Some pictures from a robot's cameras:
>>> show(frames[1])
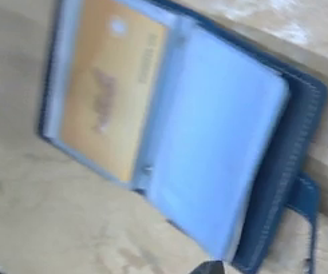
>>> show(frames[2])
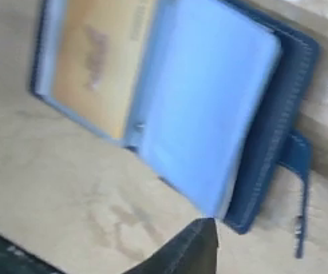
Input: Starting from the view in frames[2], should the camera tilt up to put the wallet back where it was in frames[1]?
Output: Yes.
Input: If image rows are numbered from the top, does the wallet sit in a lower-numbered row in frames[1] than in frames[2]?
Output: No.
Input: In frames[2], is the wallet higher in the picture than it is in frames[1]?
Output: Yes.
